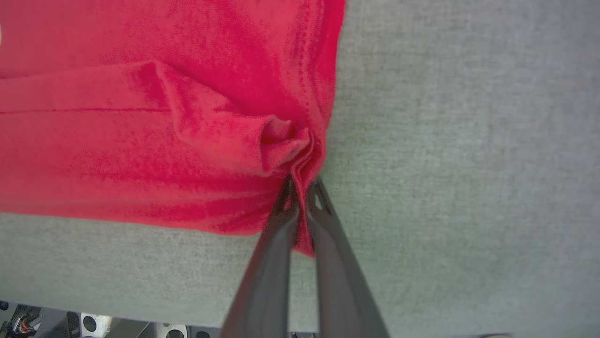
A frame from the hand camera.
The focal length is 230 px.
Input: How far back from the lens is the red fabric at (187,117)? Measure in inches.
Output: 3.5 in
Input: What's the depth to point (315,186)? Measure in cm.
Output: 9.4 cm
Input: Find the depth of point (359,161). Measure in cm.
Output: 9.6 cm
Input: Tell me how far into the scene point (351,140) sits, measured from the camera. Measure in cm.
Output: 9.4 cm
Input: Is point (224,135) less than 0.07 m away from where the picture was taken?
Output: no
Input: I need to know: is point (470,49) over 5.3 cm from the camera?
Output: yes
